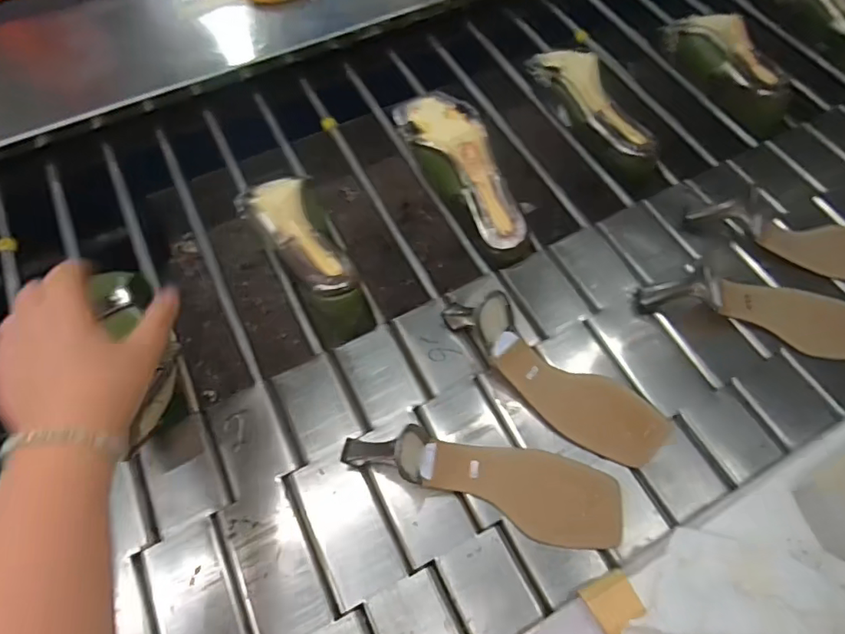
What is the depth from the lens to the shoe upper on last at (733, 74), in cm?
70.4
